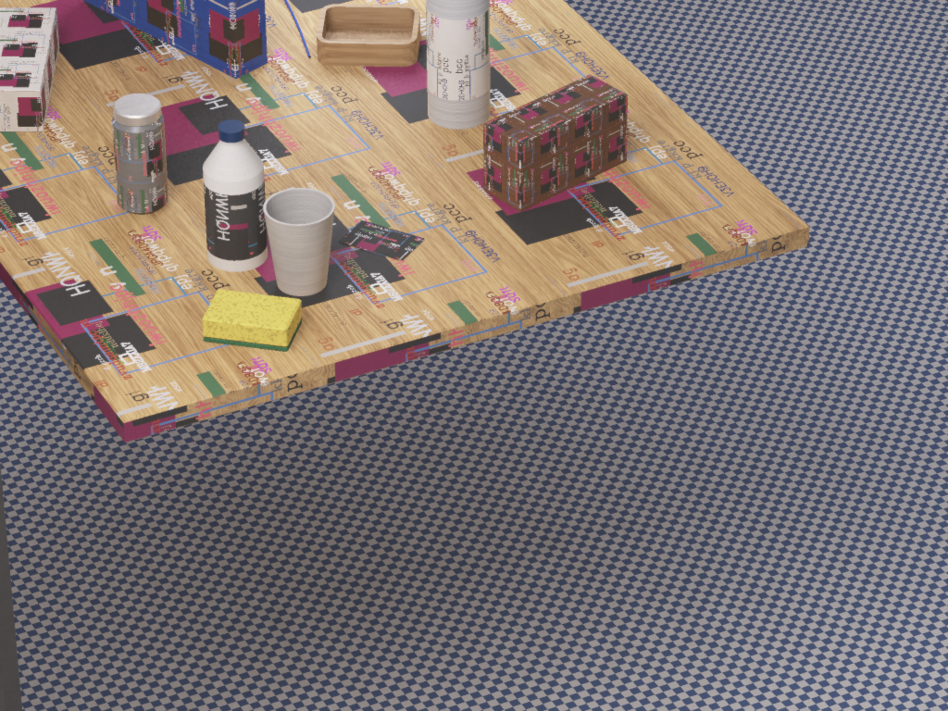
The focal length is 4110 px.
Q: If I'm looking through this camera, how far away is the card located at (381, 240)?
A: 15.6 feet
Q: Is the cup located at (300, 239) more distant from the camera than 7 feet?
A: Yes
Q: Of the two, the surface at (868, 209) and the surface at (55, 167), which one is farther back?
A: The surface at (868, 209)
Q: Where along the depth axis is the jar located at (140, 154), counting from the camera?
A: 15.6 feet
